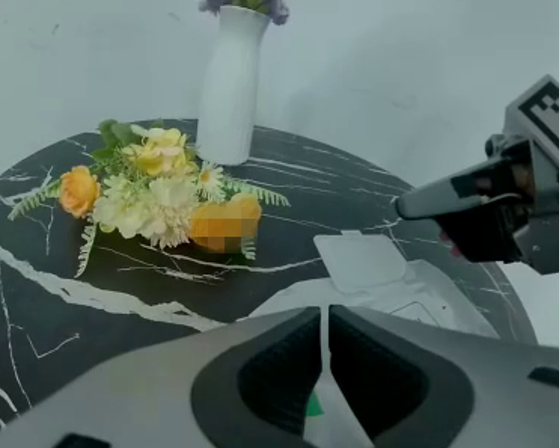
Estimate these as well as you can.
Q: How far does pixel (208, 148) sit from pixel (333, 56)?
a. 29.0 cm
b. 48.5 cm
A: b. 48.5 cm
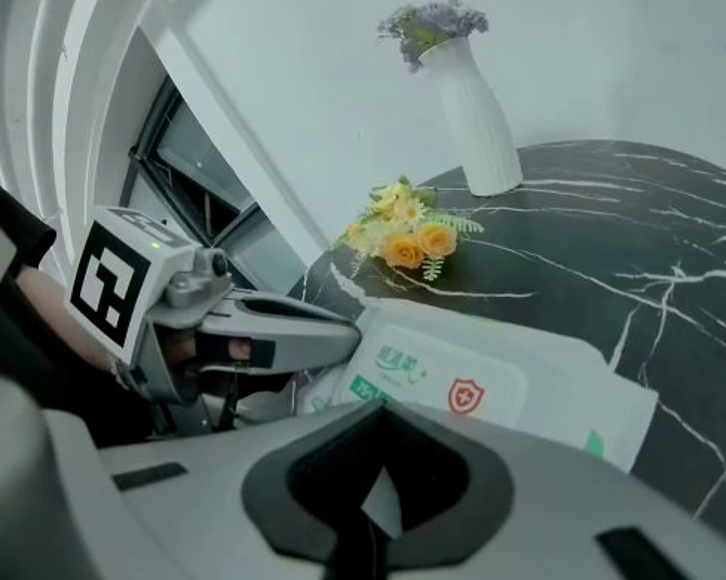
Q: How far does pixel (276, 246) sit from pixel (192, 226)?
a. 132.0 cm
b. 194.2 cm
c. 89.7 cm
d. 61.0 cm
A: d. 61.0 cm
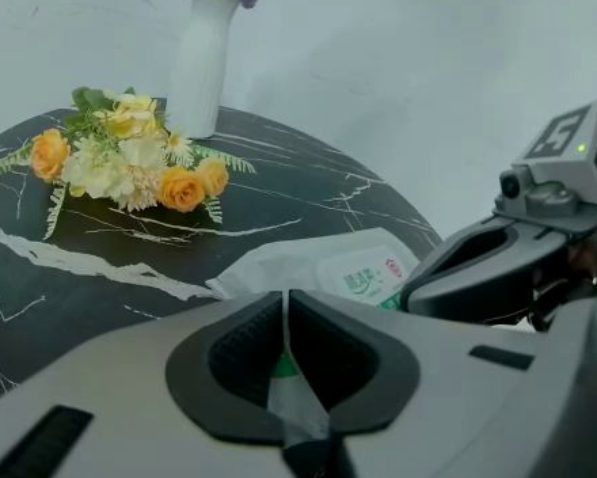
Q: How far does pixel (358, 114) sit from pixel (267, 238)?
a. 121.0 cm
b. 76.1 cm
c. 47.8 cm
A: c. 47.8 cm
